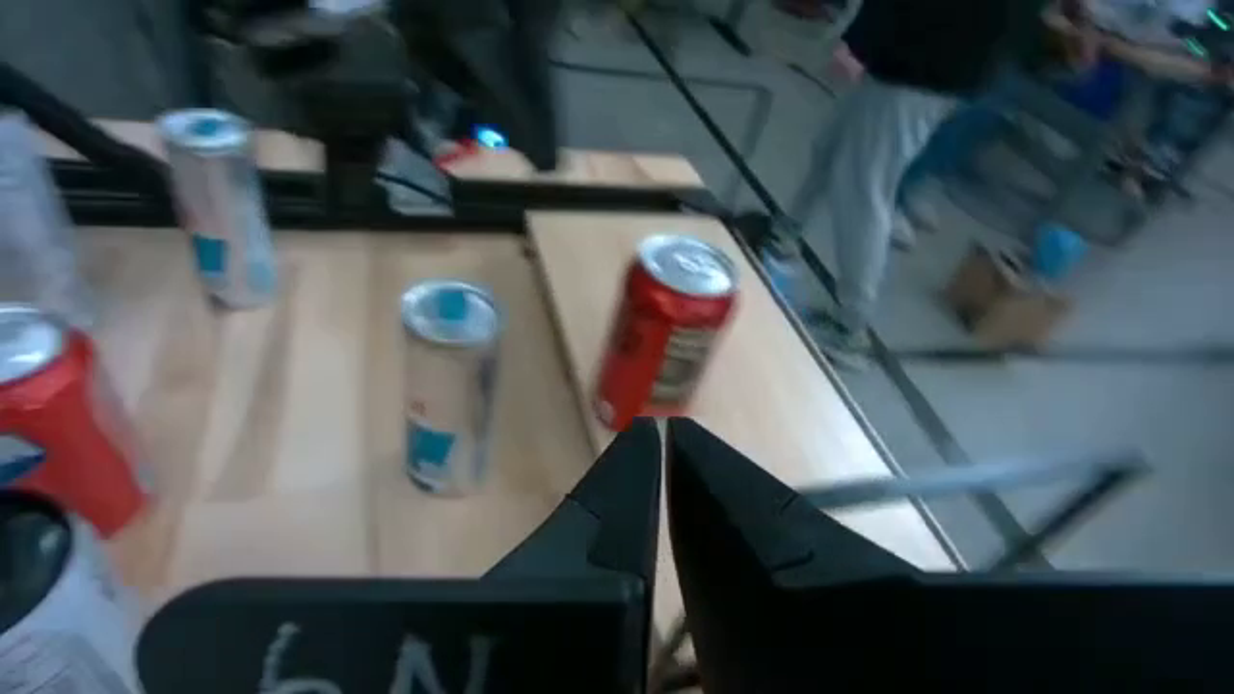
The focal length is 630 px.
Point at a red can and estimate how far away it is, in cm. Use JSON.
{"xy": [679, 297], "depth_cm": 32.2}
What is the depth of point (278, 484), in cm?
37.7
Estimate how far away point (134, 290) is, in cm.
46.8
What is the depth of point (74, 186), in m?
0.527
